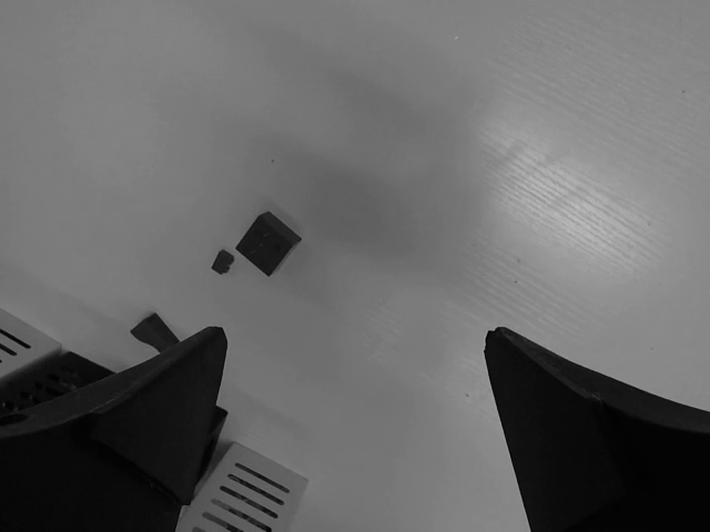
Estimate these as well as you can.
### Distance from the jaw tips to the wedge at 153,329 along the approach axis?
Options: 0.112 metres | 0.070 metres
0.112 metres

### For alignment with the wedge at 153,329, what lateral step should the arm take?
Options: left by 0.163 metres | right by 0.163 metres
left by 0.163 metres

